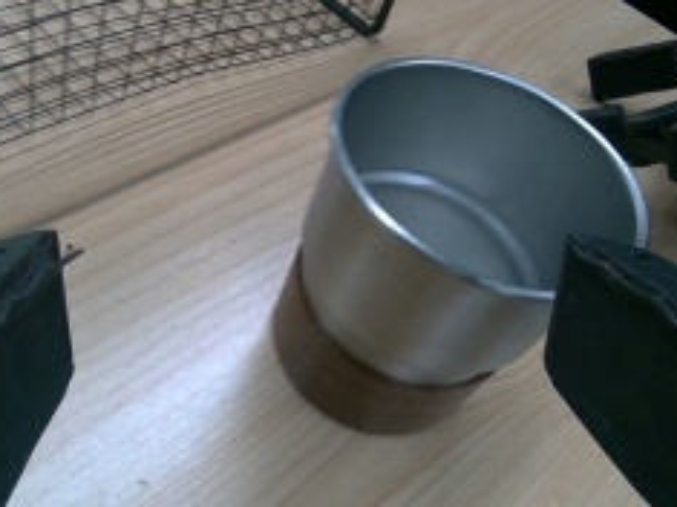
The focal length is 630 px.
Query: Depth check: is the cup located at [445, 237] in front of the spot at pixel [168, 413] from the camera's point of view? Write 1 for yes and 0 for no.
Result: 0
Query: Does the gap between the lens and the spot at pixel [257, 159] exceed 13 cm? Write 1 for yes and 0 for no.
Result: 1
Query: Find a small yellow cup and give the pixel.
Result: This photo doesn't show any small yellow cup.
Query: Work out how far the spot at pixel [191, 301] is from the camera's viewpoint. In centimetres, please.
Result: 20.2 cm.
